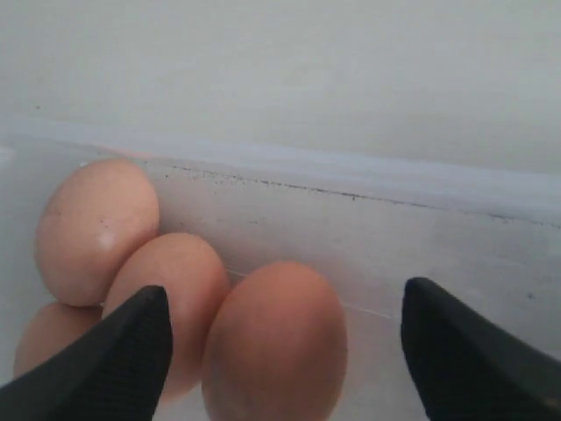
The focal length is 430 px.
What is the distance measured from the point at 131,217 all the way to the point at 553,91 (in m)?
0.15

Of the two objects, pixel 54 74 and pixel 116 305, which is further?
pixel 54 74

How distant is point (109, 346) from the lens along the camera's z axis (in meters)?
0.09

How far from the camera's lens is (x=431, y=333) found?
100 millimetres

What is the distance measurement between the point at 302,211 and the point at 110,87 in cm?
12.5

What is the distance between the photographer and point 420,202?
149 millimetres

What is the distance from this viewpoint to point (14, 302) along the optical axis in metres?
0.24

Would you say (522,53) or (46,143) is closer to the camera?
(522,53)

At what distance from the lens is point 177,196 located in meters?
0.20

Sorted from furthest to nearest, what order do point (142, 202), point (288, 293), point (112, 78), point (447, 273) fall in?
point (112, 78) → point (142, 202) → point (447, 273) → point (288, 293)

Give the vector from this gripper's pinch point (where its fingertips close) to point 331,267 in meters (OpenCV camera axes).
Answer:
(0.018, -0.006, 0.041)

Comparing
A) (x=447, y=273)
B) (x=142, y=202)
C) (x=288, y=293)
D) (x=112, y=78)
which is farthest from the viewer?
(x=112, y=78)

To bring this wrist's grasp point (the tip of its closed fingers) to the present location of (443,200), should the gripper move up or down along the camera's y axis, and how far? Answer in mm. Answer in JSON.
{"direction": "up", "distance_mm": 32}

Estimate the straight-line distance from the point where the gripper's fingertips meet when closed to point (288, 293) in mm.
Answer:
6

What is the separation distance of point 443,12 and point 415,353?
0.380 ft

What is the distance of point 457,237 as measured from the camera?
144mm

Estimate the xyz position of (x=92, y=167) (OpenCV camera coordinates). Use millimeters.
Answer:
(-74, -11, 172)

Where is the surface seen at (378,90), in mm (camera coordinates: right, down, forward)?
(37, -38, 160)

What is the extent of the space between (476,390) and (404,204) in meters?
0.08

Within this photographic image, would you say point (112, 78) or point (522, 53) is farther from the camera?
point (112, 78)

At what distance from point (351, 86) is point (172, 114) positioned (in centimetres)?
8.5

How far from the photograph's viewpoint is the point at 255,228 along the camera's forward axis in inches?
6.94

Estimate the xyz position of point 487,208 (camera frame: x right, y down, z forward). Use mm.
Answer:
(67, 5, 141)

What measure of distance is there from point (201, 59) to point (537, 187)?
0.474ft

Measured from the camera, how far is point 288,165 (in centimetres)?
17.3

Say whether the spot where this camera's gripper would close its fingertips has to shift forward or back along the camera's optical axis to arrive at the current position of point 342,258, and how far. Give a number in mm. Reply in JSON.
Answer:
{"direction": "forward", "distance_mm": 40}

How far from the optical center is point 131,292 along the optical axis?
139 mm
